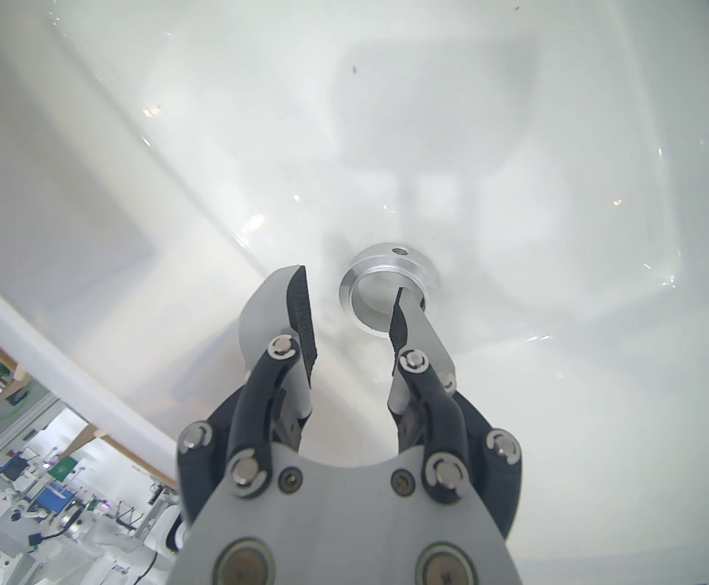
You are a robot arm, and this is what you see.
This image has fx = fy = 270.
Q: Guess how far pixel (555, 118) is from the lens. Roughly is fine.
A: Close to 0.09 meters.
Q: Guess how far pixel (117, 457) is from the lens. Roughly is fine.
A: Close to 3.15 meters.
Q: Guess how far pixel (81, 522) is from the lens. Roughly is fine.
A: Close to 0.72 meters.
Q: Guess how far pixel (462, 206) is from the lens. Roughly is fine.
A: Close to 0.11 meters.
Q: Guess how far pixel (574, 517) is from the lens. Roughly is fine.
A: Close to 0.22 meters.
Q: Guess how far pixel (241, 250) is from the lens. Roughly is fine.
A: Close to 0.15 meters.
